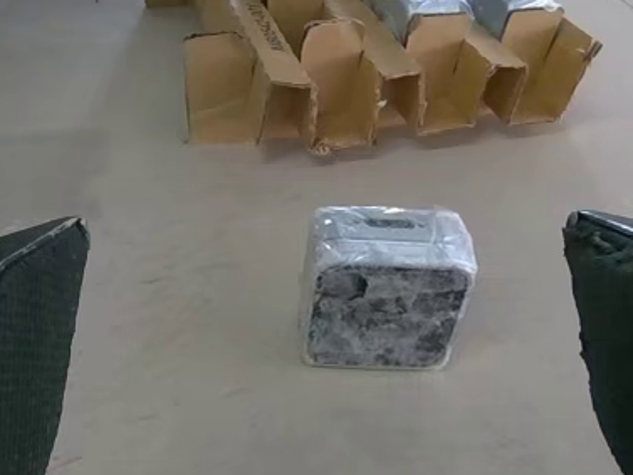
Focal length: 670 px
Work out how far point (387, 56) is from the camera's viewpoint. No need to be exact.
I'd say 267 millimetres.
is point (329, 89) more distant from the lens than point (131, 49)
Nope.
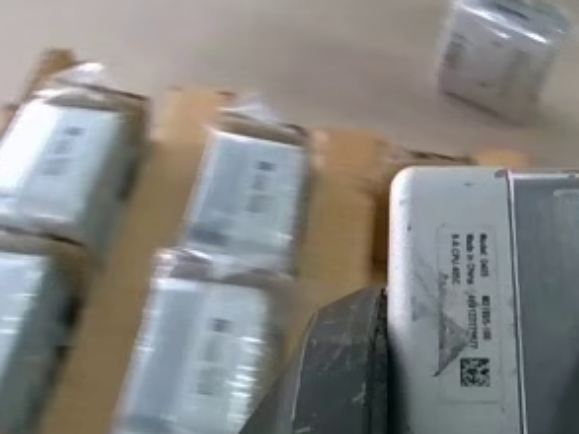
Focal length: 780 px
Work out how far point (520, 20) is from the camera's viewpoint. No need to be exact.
I'd say 252 millimetres.
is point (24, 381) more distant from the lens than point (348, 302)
Yep.
